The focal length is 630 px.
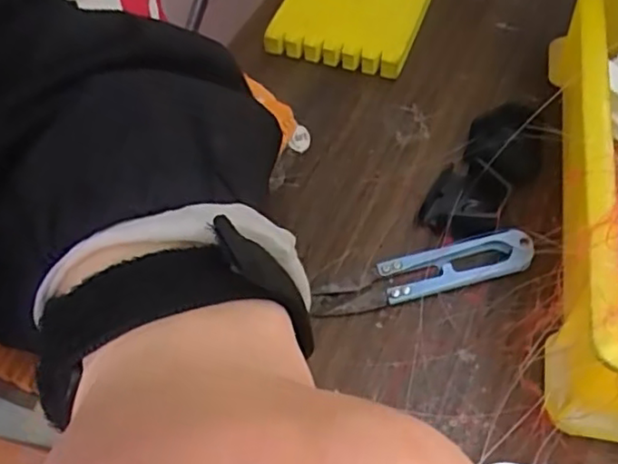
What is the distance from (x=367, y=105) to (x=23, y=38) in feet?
0.589

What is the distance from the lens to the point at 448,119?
0.334 m

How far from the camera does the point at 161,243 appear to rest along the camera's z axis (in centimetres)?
17.0

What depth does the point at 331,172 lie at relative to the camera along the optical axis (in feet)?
1.057

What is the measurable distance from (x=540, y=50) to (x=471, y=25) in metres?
0.047

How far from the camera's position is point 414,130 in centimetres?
33.6

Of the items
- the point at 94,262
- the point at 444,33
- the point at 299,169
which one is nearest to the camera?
the point at 94,262

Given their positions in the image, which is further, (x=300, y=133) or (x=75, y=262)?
(x=300, y=133)

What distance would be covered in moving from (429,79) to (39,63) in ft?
0.702

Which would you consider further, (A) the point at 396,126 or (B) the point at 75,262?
(A) the point at 396,126

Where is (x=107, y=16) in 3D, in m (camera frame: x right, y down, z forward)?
(-0.075, -0.081, 0.247)

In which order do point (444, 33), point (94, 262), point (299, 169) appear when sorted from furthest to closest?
point (444, 33), point (299, 169), point (94, 262)

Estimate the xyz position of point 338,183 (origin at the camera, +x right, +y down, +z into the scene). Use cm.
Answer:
(1.5, -2.4, 31.8)

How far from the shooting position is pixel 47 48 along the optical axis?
22.4 centimetres

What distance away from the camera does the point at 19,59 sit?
0.722 ft

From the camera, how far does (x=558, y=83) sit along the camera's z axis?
0.338m

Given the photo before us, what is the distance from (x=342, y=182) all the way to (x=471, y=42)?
0.446ft

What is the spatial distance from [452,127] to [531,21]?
10.8cm

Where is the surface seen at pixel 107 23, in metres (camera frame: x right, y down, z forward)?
(-0.074, -0.078, 0.244)

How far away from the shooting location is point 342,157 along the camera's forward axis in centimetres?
32.8

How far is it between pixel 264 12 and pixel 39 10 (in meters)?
0.202

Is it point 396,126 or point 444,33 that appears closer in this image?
point 396,126

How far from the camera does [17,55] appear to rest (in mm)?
220
